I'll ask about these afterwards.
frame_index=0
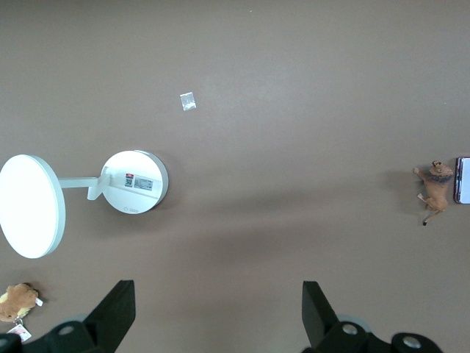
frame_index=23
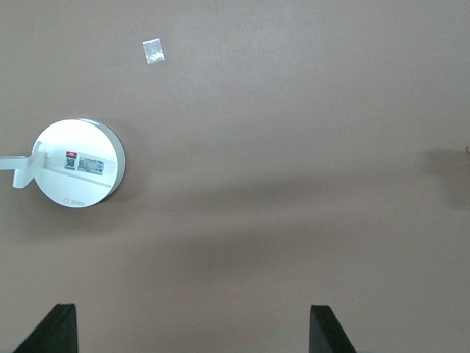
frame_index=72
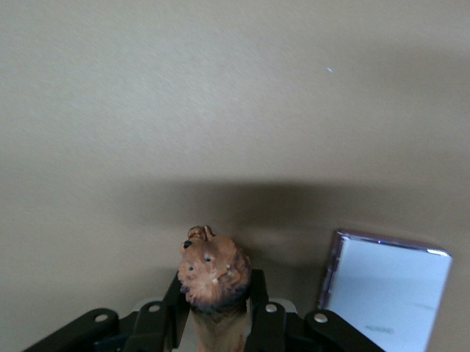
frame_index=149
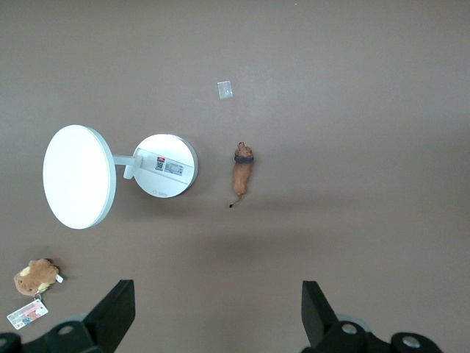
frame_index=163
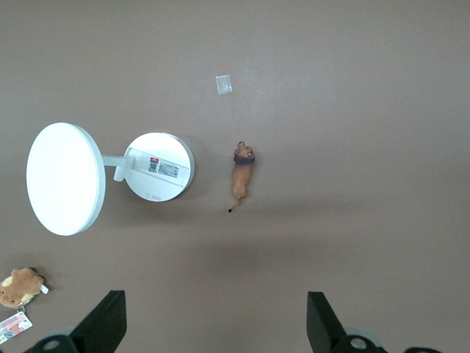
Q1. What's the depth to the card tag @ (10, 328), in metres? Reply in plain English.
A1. Maybe 0.606 metres.

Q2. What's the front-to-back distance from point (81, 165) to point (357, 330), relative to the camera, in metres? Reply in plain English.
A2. Roughly 0.255 metres.

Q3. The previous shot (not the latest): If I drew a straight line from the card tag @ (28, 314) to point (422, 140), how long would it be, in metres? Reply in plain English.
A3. roughly 0.874 metres

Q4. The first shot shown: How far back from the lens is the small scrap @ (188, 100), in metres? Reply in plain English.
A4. Estimated at 0.527 metres.

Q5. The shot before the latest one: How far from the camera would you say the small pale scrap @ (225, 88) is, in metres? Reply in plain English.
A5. 0.527 metres from the camera.

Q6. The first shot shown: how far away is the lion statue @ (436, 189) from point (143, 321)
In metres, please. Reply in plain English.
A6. Somewhere around 0.613 metres.

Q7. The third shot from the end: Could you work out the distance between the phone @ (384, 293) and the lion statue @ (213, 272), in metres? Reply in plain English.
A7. Roughly 0.121 metres.

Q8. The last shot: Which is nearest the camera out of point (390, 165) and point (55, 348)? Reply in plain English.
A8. Point (55, 348) is closer to the camera.

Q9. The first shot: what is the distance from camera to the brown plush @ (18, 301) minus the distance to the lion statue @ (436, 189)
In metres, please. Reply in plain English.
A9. The brown plush @ (18, 301) is farther by 0.089 metres.

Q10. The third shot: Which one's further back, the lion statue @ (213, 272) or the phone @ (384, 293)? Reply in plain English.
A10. The phone.

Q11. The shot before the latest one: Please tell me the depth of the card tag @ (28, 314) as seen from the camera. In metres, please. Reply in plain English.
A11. 0.609 metres from the camera.

